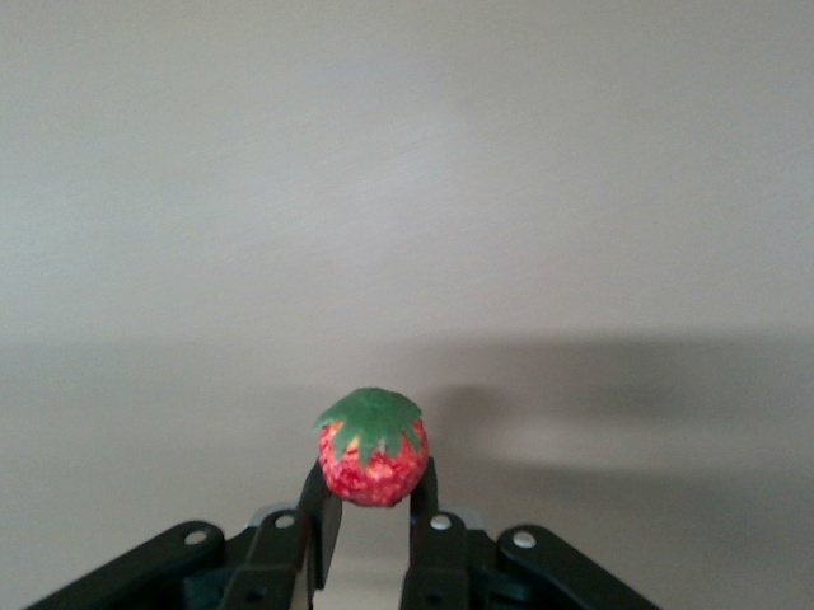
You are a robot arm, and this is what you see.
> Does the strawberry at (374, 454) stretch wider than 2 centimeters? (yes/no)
yes
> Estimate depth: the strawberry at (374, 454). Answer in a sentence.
Measured from the camera, the strawberry at (374, 454) is 137 millimeters away.
